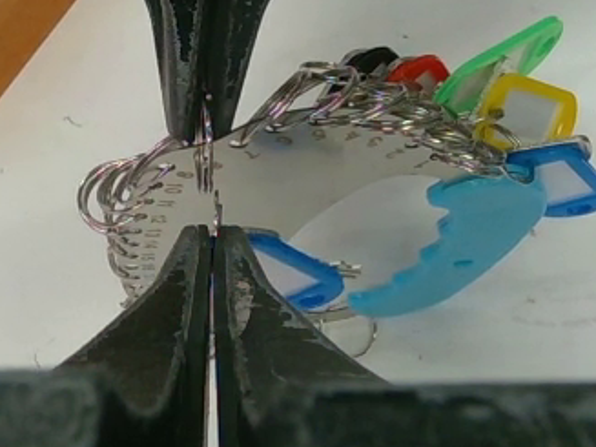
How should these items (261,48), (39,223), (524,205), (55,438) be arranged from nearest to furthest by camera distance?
1. (55,438)
2. (524,205)
3. (261,48)
4. (39,223)

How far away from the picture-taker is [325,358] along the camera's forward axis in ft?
0.276

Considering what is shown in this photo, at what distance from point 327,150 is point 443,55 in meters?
0.172

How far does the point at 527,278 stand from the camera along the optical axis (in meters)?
0.270

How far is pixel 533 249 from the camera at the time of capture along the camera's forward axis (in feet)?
0.890

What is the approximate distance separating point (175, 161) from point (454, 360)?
155 mm

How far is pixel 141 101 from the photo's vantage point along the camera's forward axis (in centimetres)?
38.1

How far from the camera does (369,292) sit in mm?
265

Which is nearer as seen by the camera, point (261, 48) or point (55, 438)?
point (55, 438)

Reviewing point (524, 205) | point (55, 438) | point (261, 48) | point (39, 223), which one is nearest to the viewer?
point (55, 438)

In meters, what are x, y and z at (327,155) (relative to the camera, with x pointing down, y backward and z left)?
(-0.015, -0.158, -0.006)

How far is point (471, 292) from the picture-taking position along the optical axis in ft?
0.908

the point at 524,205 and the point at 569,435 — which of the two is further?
the point at 524,205

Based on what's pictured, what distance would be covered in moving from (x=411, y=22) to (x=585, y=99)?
0.274 ft

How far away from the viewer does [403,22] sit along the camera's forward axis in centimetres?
32.1

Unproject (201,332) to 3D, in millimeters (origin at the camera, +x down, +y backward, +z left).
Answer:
(14, -94, 13)

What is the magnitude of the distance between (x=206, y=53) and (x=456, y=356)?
0.176 m

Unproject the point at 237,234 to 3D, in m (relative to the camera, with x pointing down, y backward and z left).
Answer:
(0.002, -0.136, 0.012)

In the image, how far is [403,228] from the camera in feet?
0.963

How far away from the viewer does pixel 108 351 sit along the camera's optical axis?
84mm

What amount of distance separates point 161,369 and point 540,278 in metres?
0.216

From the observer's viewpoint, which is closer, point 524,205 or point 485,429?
point 485,429
